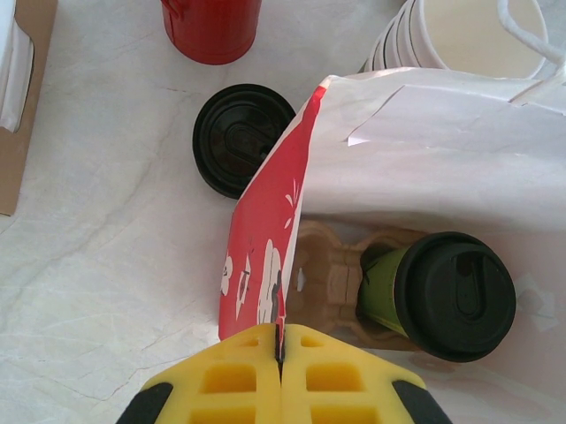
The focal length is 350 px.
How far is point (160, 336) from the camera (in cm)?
30.7
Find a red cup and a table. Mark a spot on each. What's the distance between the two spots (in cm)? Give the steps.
Red cup: pixel (212, 26), depth ≈ 28.6 cm
Table: pixel (106, 256), depth ≈ 30.4 cm
Difference in the image plane ≈ 21.6 cm
Depth difference = 30.4 - 28.6 = 1.8 cm
Straight-line distance = √(difference in the image plane² + depth difference²) = √(21.6² + 1.8²) = 21.7 cm
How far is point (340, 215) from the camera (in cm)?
29.5
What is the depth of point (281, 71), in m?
0.359
